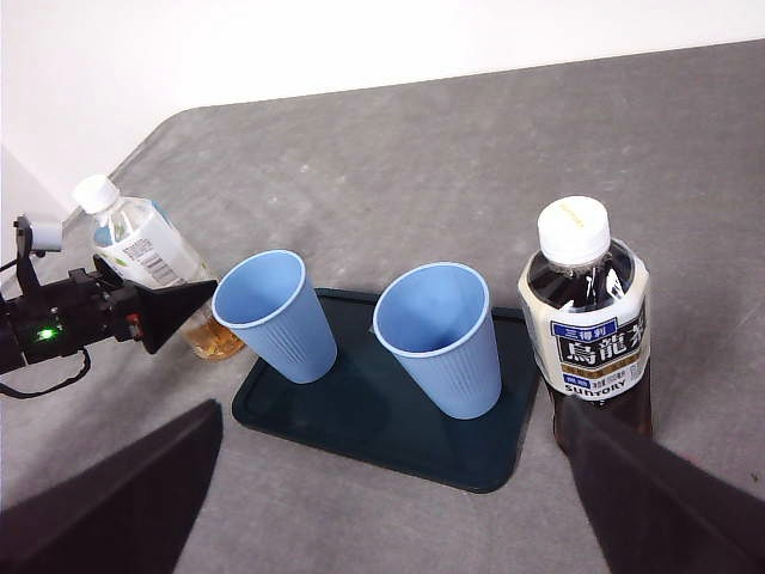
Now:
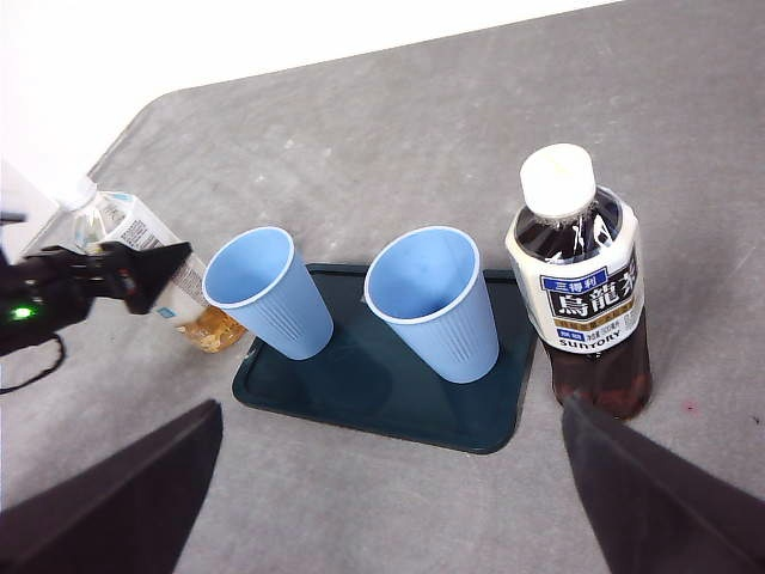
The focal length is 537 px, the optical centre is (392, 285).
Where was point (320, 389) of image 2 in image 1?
[320, 414]
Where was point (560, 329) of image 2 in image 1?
[566, 375]
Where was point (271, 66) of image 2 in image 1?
[292, 91]
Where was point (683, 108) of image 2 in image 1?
[693, 162]
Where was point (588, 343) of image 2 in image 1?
[593, 391]
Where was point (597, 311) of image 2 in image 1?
[604, 360]
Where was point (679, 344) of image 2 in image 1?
[681, 396]
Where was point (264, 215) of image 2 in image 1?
[275, 237]
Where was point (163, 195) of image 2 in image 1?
[176, 209]
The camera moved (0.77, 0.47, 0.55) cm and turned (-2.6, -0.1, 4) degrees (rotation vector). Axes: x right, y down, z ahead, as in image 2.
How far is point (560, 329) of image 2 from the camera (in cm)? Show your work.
Same point in image 1: (566, 375)
Lens distortion: small
Without the rotation = (566, 375) rotated by (2.6, 0.1, -4) degrees = (571, 338)
Disparity in x = 571 − 560 = 11 px
Pixels from centre = 571 − 392 = 179 px
Depth = (focal length × move right − pixels from centre × move ahead) / disparity = (537 × 0.77 − 179 × 0.55) / 11 = (413.49 − 98.45) / 11 = 315.04 / 11 = 28.6 cm
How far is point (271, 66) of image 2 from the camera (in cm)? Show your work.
Same point in image 1: (292, 91)
Lens distortion: small
Without the rotation = (292, 91) rotated by (2.6, 0.1, -4) degrees = (277, 71)
Disparity in x = 277 − 271 = 6 px, too small to triangulate
Depth by eye ≈ 88.8 cm
